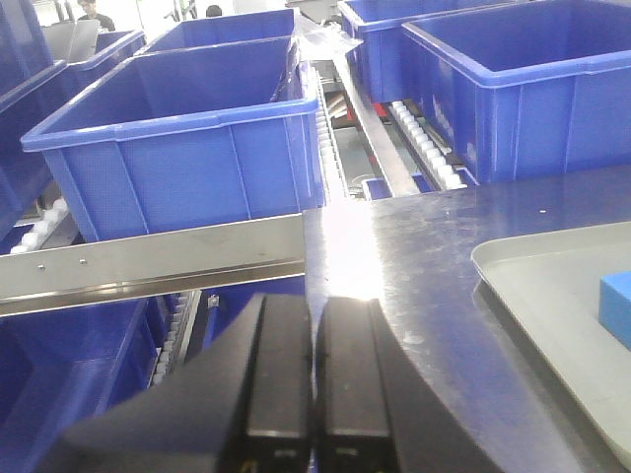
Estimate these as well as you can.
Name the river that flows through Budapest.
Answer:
The Danube
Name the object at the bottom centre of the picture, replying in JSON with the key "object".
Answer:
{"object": "black gripper fingers"}
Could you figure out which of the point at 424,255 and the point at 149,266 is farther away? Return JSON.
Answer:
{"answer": "point at 149,266"}
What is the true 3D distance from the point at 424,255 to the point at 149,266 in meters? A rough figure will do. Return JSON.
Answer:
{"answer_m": 0.38}
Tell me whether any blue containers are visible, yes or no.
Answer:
Yes, there are blue containers in view.
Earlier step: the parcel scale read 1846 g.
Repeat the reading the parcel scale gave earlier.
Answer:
The parcel scale read 1846 g.
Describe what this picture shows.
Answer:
A dark gripper points over a smooth surface with a pale tray on the right, while large blue bins and metal rails with rows of white rollers fill the background.
